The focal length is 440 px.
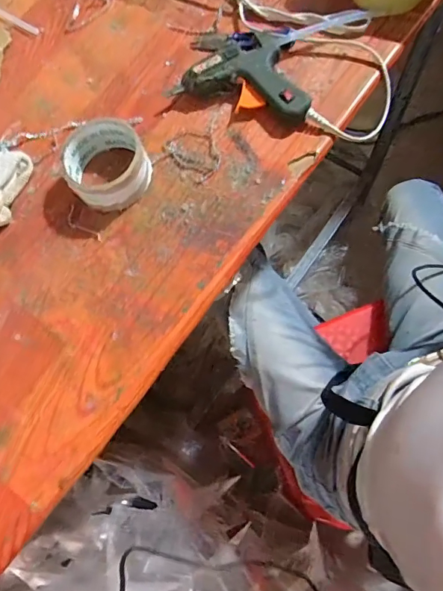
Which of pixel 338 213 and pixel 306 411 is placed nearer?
pixel 306 411

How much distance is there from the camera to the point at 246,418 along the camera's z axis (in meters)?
1.05

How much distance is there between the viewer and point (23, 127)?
0.53 m

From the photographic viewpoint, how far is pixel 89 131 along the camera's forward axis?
1.526ft

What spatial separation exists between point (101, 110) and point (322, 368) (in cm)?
43.5

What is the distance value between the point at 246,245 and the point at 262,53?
22.3 centimetres

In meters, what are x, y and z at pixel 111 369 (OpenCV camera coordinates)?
(-0.106, 0.072, 0.417)

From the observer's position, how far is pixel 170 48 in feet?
1.81

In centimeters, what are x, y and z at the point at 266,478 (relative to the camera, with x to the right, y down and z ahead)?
(10.1, 41.2, 97.1)

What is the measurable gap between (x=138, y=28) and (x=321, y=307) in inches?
30.55

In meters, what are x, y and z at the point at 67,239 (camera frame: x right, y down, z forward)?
(-0.165, -0.060, 0.466)

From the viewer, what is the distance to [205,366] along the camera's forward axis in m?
1.09

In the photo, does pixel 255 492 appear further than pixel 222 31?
Yes

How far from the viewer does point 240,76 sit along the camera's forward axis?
481 mm

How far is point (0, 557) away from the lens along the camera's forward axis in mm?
370

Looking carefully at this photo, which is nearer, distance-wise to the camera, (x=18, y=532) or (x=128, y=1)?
(x=18, y=532)

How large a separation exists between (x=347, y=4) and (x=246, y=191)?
31.8cm

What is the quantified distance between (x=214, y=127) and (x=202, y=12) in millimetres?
190

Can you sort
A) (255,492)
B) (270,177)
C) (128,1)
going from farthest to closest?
(255,492), (128,1), (270,177)

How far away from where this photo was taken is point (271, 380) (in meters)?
0.59

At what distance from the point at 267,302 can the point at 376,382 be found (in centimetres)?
18.6

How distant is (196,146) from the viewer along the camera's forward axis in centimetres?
48.7

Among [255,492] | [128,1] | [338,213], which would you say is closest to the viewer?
[128,1]
